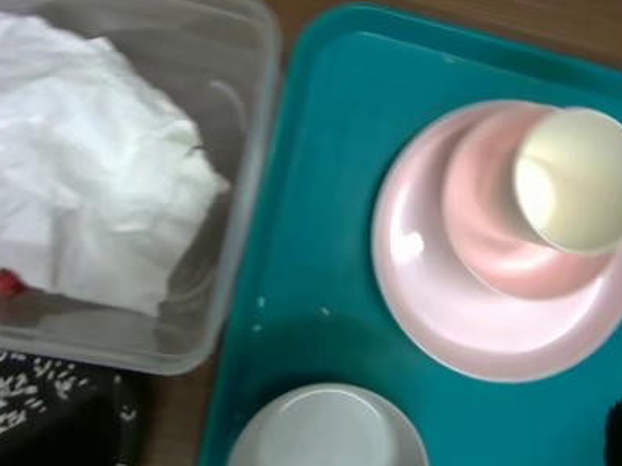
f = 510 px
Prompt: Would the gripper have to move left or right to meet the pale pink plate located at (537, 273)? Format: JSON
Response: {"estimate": "right"}

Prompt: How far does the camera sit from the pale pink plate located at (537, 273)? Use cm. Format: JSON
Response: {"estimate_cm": 34.1}

